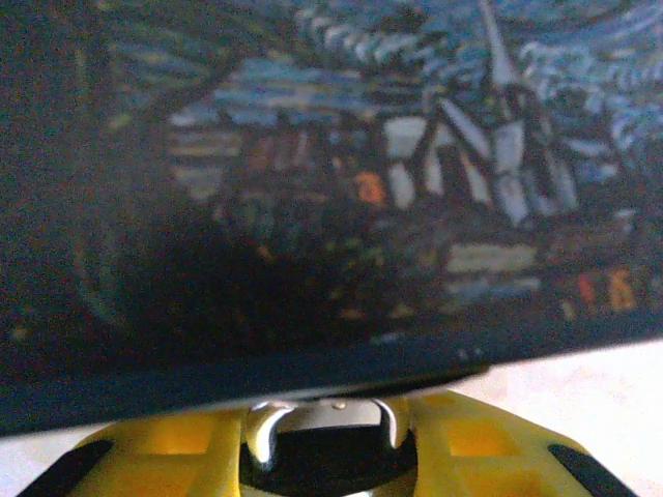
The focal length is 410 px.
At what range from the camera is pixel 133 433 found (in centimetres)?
6.4

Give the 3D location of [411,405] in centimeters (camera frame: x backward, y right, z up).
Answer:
(-7.5, 1.6, -2.9)

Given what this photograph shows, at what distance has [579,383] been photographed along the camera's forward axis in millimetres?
116

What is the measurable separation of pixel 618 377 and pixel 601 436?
0.060 ft

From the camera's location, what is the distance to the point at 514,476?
2.20 inches

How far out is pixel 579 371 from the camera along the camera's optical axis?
0.117 m

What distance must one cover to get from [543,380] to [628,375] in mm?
30

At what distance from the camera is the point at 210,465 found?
5.8cm

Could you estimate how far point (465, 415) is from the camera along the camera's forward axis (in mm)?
70

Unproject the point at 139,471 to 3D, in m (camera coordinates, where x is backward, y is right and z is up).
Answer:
(-0.056, -0.026, -0.031)

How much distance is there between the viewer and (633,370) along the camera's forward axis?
0.120m

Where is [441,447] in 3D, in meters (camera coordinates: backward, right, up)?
(-0.063, 0.018, -0.031)

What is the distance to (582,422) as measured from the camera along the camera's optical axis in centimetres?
11.3

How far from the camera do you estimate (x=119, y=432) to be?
64 millimetres
